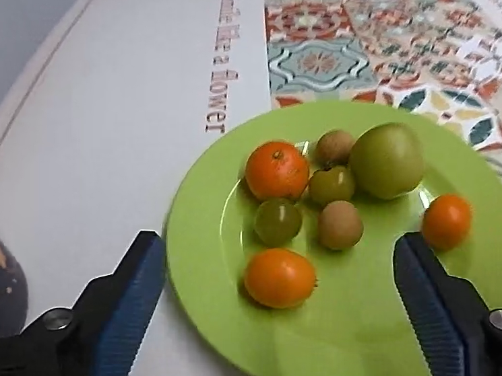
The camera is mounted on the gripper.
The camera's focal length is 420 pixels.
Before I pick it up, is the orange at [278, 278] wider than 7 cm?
no
